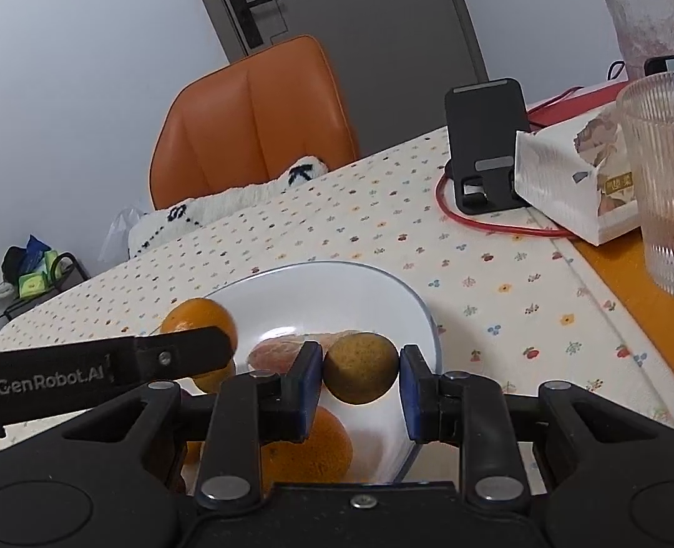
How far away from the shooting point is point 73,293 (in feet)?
1.833

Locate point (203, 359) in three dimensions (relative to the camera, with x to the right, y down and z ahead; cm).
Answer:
(-4.7, 3.1, 15.9)

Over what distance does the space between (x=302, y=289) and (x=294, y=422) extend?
0.601ft

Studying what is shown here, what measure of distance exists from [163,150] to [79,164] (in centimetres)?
108.1

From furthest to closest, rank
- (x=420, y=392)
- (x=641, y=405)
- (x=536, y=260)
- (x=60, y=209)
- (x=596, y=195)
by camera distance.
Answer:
(x=60, y=209), (x=536, y=260), (x=596, y=195), (x=641, y=405), (x=420, y=392)

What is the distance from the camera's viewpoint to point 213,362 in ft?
0.535

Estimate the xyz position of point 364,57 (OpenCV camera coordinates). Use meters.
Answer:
(0.094, -0.783, 1.563)

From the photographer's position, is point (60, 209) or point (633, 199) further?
point (60, 209)

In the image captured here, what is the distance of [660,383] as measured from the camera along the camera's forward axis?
0.155 m

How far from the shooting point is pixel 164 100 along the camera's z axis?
62.57 inches

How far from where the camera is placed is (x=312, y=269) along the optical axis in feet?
0.908

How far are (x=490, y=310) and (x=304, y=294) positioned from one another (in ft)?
0.353

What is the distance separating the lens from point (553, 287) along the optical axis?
232 mm

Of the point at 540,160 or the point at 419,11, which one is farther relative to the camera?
the point at 419,11

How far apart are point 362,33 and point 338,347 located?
1.644 meters

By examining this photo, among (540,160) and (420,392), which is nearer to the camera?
(420,392)

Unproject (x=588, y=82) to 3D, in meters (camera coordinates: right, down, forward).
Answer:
(0.610, -0.460, 0.948)

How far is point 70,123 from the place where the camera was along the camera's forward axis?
1578mm

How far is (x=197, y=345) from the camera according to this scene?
6.22 inches

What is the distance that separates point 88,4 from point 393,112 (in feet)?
4.163

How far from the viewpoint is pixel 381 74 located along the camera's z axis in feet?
5.245

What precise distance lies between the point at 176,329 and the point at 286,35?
1.570m

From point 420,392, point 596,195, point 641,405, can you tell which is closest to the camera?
point 420,392
